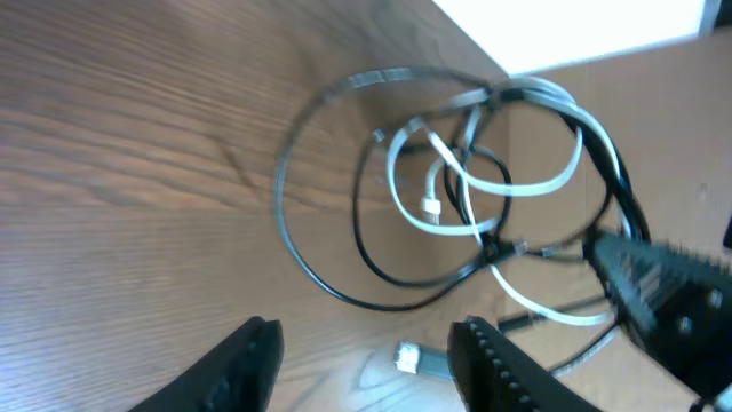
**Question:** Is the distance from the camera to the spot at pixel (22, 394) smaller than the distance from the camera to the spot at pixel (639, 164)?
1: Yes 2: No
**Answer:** 1

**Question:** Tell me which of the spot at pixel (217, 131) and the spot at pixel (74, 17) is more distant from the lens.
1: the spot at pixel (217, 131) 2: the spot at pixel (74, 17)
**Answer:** 1

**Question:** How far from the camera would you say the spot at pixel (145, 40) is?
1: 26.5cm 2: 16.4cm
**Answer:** 1

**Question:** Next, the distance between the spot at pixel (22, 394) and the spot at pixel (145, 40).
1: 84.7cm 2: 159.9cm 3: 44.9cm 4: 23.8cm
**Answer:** 4

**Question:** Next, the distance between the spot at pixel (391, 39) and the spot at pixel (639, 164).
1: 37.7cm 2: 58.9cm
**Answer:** 2

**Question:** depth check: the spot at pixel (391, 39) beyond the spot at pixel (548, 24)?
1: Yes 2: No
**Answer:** 2

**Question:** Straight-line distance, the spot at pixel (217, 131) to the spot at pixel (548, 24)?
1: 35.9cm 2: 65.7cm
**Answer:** 2

